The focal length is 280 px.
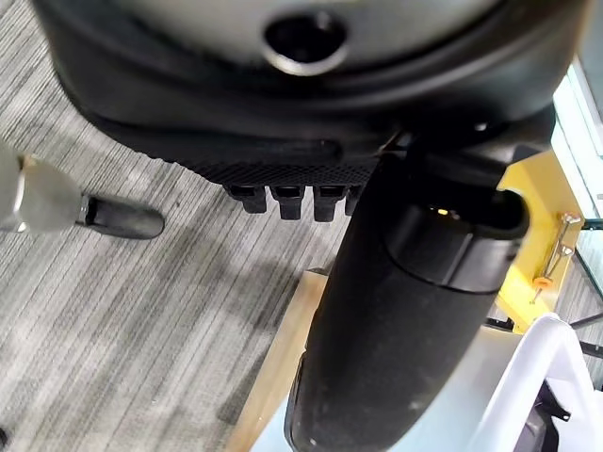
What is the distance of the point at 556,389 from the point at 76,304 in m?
0.737

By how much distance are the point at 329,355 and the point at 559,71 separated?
81 mm

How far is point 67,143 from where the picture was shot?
457 mm

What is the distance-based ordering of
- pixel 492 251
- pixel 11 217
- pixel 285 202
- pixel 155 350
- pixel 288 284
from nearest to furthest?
1. pixel 492 251
2. pixel 285 202
3. pixel 11 217
4. pixel 155 350
5. pixel 288 284

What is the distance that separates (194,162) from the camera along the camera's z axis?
73mm

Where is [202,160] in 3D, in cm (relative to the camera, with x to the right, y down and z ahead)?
(-2.8, -1.9, 7.1)

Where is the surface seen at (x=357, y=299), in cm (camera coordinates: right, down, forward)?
(1.1, 1.6, 7.4)

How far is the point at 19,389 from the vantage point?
0.458 meters

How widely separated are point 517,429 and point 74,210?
22.28 inches

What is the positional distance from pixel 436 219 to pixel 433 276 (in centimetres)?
1.3

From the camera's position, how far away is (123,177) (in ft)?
1.622

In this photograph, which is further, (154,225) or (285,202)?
(154,225)

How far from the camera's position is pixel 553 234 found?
82.4 centimetres

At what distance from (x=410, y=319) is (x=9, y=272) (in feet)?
2.054

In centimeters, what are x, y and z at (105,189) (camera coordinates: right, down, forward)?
(-35.8, -8.2, 48.5)

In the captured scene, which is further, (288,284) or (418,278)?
(288,284)

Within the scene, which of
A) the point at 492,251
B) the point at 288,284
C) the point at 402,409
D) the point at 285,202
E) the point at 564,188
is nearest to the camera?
the point at 492,251

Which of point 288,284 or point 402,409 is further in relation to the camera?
point 288,284

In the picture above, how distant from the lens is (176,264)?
544 millimetres

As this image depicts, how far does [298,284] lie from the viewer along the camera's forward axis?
0.660 metres

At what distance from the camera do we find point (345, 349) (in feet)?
0.265

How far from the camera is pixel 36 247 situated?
0.455m

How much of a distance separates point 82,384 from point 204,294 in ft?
0.809
